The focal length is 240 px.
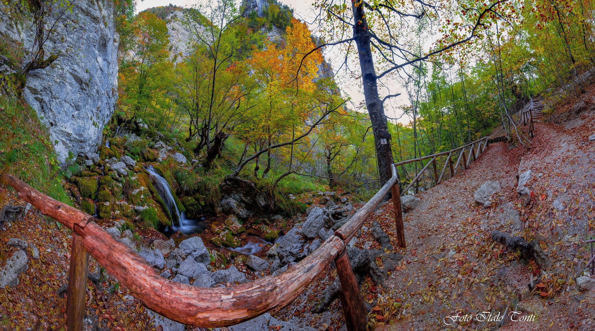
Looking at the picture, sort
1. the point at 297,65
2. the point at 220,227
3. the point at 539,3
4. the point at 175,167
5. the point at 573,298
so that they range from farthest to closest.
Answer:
the point at 297,65 → the point at 175,167 → the point at 220,227 → the point at 539,3 → the point at 573,298

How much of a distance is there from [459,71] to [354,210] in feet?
48.8

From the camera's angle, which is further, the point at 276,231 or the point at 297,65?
the point at 297,65

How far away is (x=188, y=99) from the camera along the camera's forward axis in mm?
12133

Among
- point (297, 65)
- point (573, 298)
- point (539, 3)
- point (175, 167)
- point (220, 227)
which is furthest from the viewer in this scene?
point (297, 65)

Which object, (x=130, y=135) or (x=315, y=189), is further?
(x=315, y=189)

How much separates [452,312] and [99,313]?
408 cm

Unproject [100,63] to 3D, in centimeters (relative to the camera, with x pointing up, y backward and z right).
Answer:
(330, -791, -637)

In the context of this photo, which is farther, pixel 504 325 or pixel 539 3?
pixel 539 3

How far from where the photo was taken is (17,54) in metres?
4.99

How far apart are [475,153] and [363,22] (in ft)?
39.8

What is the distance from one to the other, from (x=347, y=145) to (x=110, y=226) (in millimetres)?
13742

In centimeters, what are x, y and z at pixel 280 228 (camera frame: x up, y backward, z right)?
(-246, -958, -67)

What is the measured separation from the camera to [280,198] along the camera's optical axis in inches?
440

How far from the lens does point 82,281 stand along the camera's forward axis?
2.15 meters

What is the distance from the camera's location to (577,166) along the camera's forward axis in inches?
171

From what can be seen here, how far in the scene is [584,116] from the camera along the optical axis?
30.2 feet

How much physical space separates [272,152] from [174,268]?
10.4m

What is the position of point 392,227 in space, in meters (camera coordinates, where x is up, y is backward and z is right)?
(-1.27, -5.03, 1.95)

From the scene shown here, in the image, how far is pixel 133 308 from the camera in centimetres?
332

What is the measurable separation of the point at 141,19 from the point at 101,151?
12535mm

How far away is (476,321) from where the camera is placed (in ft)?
8.20

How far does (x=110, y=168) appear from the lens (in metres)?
7.30
